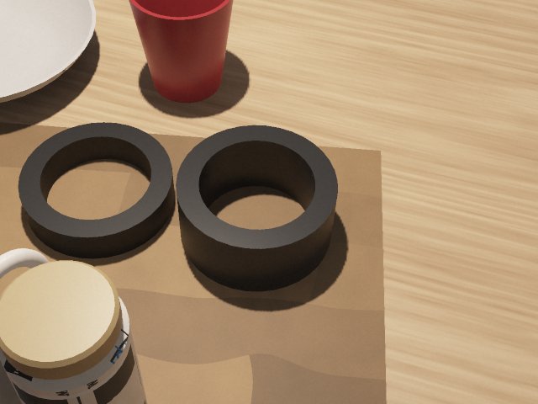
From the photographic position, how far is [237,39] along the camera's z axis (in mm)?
669

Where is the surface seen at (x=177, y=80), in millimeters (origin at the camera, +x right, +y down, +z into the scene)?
(-70, -93, 595)

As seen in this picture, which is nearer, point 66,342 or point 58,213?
point 66,342

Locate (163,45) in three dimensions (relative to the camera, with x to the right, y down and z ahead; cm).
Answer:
(-7.7, -11.4, 56.4)

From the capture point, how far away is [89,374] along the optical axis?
1.151 ft

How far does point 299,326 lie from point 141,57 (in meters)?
0.285

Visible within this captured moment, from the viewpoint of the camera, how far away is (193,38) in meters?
0.558

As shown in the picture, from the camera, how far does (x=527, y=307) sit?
1.661 feet

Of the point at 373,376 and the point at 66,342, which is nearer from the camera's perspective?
the point at 66,342

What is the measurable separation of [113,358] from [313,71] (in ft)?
1.176

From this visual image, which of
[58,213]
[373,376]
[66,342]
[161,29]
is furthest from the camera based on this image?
[161,29]

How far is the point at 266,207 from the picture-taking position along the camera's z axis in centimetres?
55.3

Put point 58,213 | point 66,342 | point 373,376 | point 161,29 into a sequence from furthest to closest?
point 161,29 → point 58,213 → point 373,376 → point 66,342

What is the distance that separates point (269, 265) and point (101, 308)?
6.05 inches

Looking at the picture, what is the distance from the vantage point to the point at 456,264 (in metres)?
0.526

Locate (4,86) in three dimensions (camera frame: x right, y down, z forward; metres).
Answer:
(-0.211, -0.092, 0.619)

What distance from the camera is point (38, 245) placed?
20.71 inches

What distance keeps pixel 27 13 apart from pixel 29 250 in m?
0.327

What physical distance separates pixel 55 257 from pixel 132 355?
6.47 inches

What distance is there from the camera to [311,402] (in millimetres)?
460

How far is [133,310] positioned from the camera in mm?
496

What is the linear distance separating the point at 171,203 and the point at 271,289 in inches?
3.82

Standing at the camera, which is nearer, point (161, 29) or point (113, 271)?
point (113, 271)
